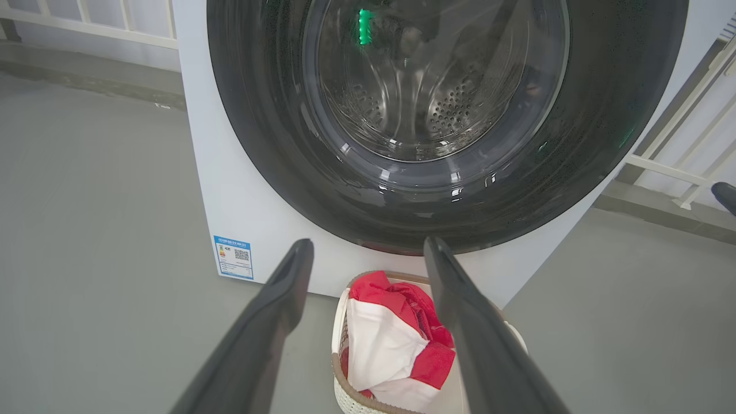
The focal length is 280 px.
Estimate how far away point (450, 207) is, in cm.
42.0
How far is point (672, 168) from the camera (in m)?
1.181
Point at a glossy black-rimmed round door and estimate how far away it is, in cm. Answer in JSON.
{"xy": [402, 198], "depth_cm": 42.3}
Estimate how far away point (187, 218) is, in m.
0.631
